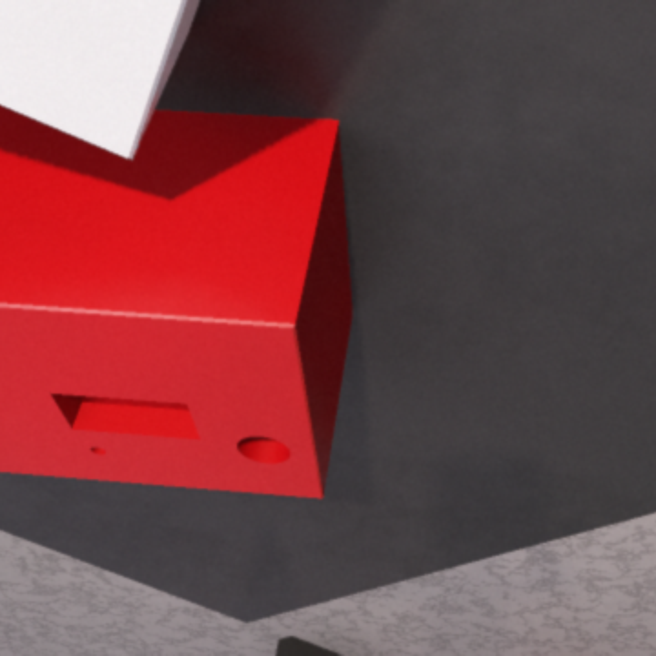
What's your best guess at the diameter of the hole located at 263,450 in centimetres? 1.4 cm
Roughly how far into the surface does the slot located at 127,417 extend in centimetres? 0.8 cm
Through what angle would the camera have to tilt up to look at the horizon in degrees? 37°
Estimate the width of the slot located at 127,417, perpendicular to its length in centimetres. 1.7 cm
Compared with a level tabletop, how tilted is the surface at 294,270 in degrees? 90°
